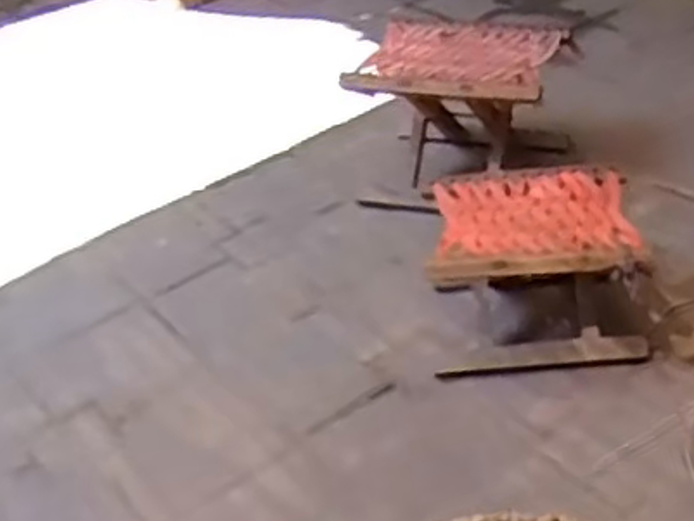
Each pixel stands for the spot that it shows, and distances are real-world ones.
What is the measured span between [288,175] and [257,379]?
0.563 m

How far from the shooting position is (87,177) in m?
2.103

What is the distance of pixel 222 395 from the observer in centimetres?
143.3

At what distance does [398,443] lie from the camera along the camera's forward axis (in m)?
1.292

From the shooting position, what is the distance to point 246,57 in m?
2.395

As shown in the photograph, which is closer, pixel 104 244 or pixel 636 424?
pixel 636 424

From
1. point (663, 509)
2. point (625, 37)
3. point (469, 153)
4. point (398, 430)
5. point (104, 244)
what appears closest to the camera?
point (663, 509)

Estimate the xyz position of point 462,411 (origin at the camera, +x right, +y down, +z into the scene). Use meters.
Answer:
(0.149, 0.193, 1.320)

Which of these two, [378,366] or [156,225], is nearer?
[378,366]

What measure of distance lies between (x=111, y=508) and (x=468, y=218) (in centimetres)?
56.9

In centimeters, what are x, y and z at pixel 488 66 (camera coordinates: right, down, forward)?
(23.0, -31.5, 165.3)

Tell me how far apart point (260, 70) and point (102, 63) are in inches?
16.42

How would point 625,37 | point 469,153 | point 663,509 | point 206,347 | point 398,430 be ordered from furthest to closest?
point 625,37, point 469,153, point 206,347, point 398,430, point 663,509

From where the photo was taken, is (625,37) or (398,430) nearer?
(398,430)

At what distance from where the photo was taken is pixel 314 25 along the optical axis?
8.332 ft

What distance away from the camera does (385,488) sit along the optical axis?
1.234 meters

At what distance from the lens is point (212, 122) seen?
2.194 meters

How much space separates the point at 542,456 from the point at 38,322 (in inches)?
30.62

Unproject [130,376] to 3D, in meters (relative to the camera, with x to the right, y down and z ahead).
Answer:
(-0.301, 0.162, 1.483)

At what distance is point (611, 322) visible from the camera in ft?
4.532

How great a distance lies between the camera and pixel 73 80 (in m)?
2.447

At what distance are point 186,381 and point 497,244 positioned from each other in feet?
1.591

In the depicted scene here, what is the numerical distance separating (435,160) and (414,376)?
0.560 m
